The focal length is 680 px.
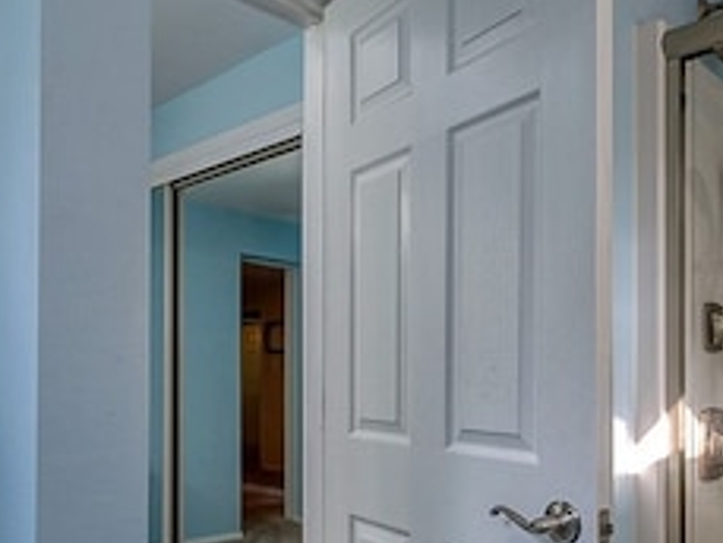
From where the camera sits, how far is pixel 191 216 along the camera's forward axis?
4053mm

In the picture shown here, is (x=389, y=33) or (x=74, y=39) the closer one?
(x=74, y=39)

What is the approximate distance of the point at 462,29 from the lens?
4.74 ft

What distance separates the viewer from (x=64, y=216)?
607 millimetres

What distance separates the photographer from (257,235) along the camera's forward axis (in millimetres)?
4569

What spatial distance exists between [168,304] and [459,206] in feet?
5.82

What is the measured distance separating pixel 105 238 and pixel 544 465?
84cm

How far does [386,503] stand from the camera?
4.88 feet

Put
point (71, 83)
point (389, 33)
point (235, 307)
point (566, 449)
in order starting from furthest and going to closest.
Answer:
point (235, 307)
point (389, 33)
point (566, 449)
point (71, 83)

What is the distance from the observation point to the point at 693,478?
5.93 feet

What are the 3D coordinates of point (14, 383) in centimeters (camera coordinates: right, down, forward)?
(-35, 11, 60)

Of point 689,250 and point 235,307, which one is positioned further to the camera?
point 235,307

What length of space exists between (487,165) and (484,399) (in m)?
0.42

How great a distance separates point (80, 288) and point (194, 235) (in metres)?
3.55

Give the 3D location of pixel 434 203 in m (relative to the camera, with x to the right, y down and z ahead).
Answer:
(0.11, -0.12, 1.45)

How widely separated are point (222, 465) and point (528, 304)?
3.34 meters

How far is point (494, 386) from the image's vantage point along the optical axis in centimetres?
129

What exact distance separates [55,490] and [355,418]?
1085mm

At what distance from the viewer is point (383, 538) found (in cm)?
149

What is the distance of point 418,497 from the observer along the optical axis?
4.63 feet

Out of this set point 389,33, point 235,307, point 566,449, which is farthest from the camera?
point 235,307

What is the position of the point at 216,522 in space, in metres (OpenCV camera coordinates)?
(-0.97, 1.65, 4.11)
